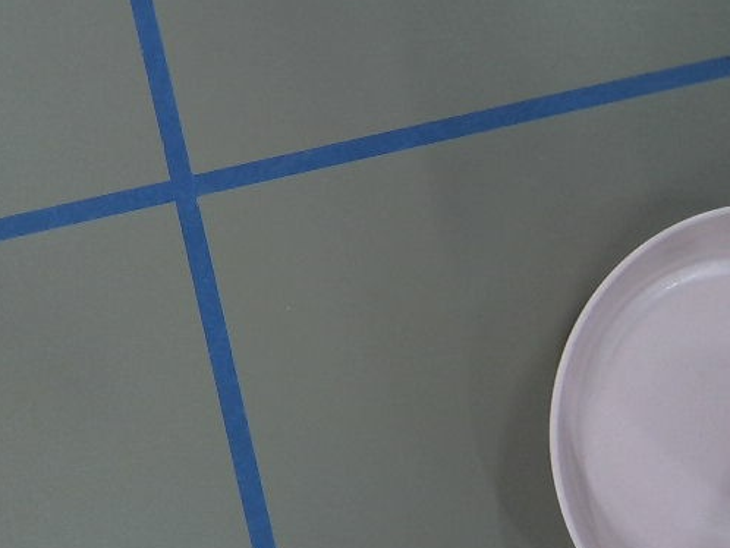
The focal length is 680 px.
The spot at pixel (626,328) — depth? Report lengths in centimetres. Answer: Depth: 31.5 centimetres.
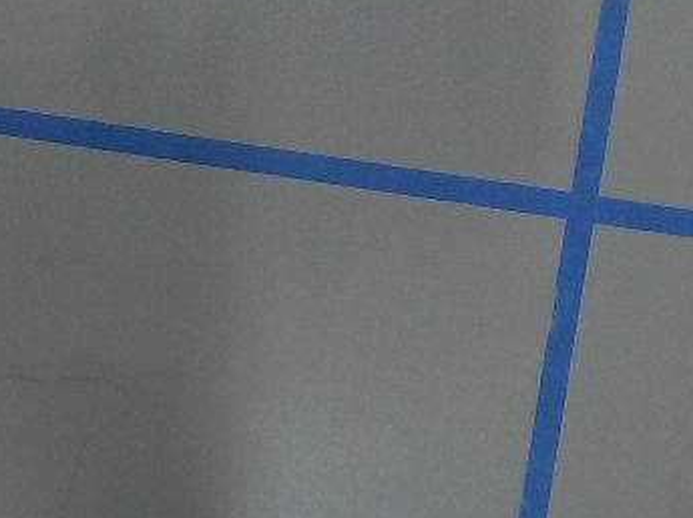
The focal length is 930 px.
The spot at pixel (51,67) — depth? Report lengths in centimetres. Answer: Depth: 33.1 centimetres.
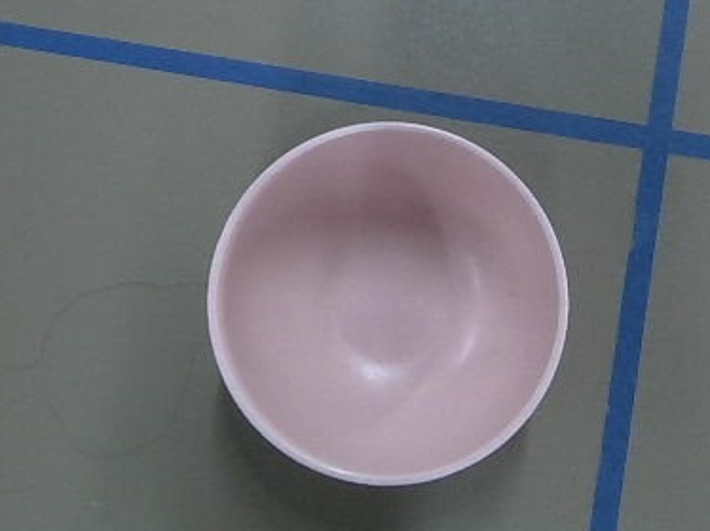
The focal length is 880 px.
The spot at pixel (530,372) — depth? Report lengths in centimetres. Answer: Depth: 30.0 centimetres.
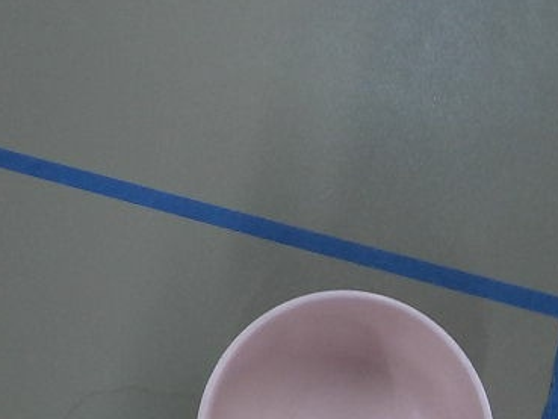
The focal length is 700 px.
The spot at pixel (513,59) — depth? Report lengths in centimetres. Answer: Depth: 36.2 centimetres.
